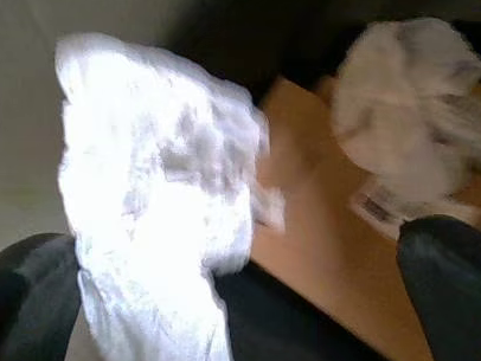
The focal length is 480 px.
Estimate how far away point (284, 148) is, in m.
0.340
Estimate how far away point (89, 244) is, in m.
0.102
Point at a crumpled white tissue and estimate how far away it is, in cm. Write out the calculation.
Pixel: (410, 124)
Edge pixels: (383, 182), (436, 19)
Span in the image = √((436 − 383)² + (182 − 19)²) = 171 px
True span ≈ 10.0 cm
Depth = focal length × true span / span in the image = 480 × 10.0 / 171 = 28.1 cm
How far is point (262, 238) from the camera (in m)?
0.365
